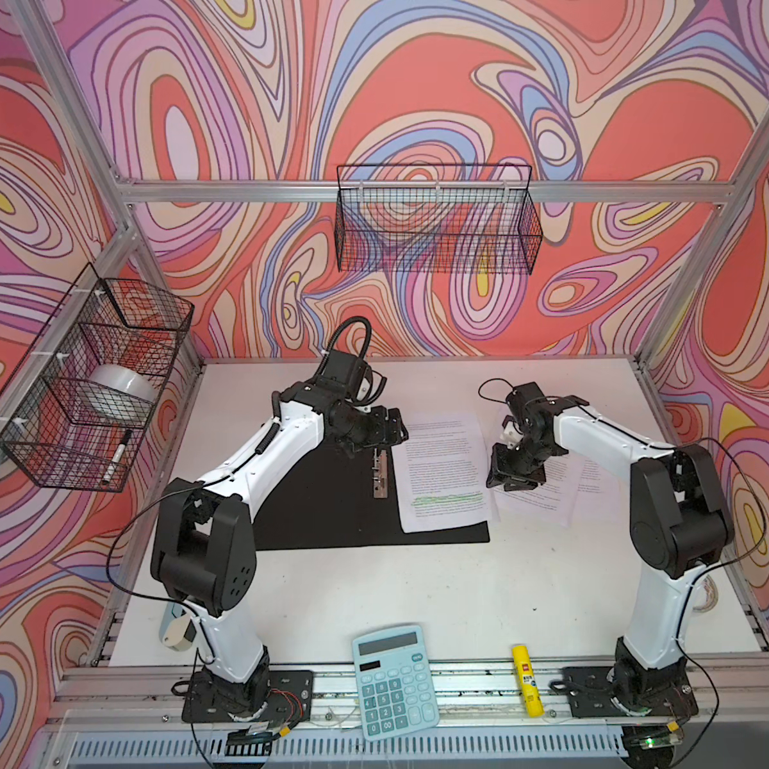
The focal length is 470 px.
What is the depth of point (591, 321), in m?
1.21
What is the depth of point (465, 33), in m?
0.77
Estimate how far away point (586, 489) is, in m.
0.99
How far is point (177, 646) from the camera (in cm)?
76.9
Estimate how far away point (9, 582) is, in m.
0.67
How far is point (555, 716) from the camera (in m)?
0.73
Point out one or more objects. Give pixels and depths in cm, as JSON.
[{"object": "teal calculator", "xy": [393, 671], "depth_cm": 75.0}, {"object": "metal folder clip", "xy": [379, 470], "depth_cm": 100.5}, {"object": "yellow glue stick", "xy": [535, 706], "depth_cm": 72.4}, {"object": "white tape roll in basket", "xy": [116, 381], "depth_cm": 74.7}]
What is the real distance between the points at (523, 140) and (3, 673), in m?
1.20
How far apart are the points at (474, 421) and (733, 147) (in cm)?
72.1
